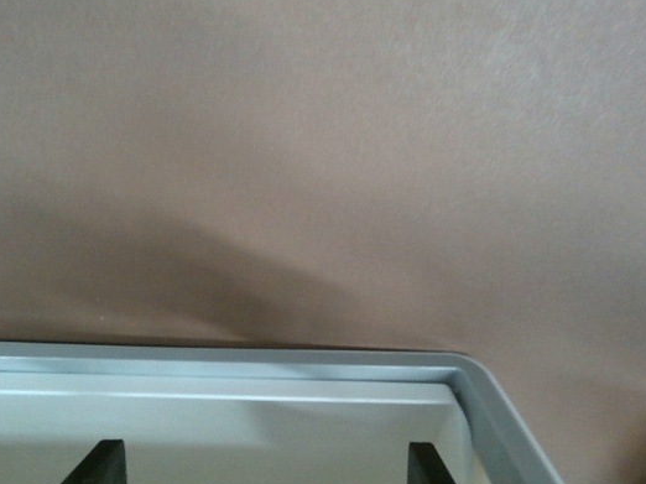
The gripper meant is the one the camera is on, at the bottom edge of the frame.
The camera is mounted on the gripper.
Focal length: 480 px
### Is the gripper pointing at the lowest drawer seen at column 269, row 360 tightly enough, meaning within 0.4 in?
no

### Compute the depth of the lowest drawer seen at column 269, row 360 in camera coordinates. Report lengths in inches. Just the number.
8.1

